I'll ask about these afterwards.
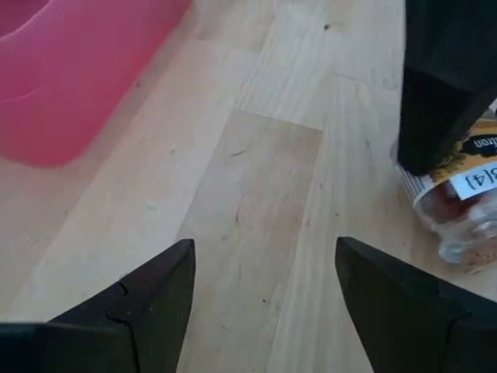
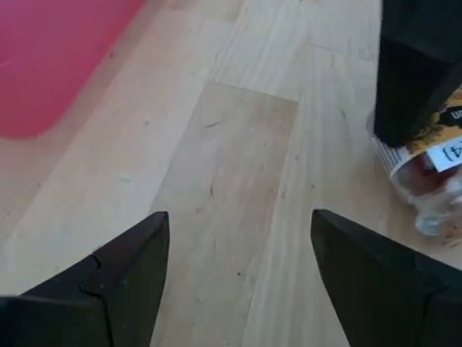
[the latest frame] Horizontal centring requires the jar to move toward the left.
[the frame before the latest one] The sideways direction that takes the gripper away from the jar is left.
